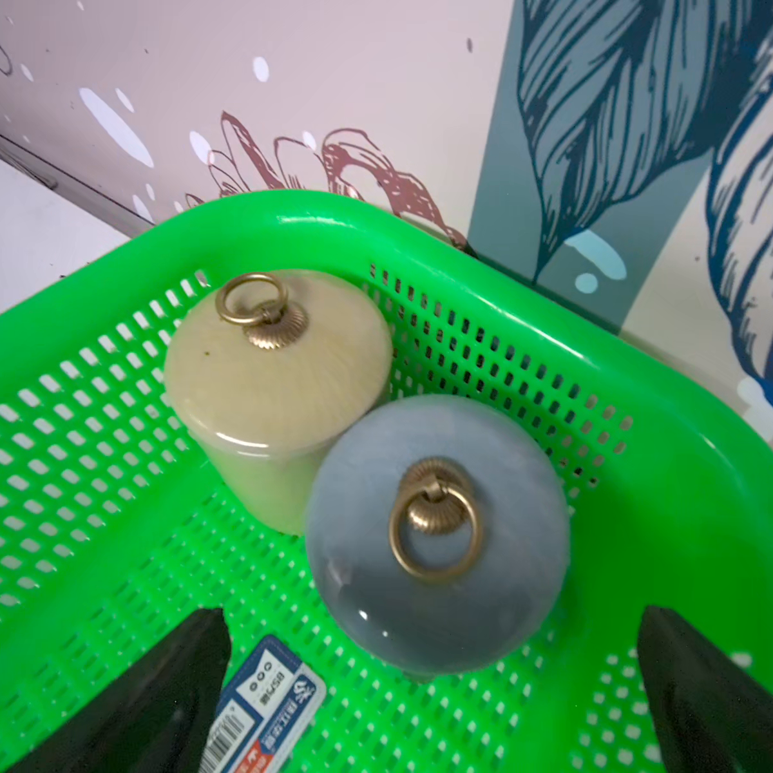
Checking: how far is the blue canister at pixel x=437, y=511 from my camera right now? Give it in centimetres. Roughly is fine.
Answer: 12
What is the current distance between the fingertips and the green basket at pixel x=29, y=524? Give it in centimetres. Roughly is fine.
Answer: 17
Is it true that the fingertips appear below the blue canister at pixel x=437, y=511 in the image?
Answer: yes
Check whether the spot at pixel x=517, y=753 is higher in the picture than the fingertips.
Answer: no
